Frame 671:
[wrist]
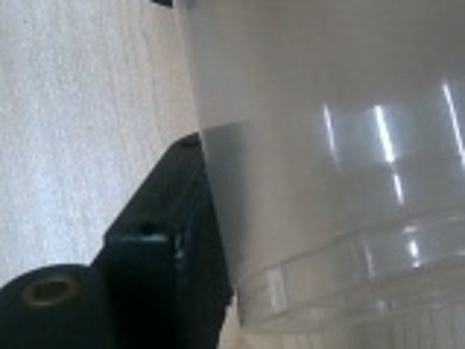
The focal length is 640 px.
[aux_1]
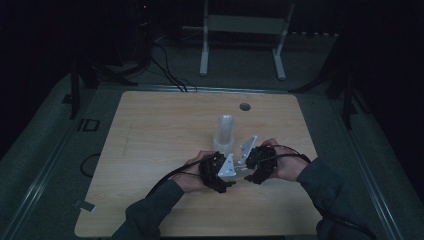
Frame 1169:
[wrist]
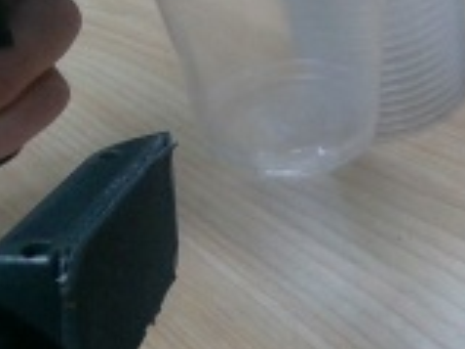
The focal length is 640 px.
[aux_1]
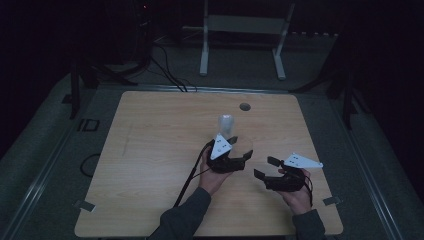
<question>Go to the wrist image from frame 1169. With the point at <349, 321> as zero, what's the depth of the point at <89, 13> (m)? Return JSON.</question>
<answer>{"value_m": 0.196}</answer>
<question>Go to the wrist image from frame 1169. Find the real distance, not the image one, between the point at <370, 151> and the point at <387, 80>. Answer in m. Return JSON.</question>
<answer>{"value_m": 0.032}</answer>
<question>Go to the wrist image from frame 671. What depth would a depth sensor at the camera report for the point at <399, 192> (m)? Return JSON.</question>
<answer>{"value_m": 0.069}</answer>
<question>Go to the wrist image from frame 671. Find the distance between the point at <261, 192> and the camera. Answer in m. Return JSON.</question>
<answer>{"value_m": 0.077}</answer>
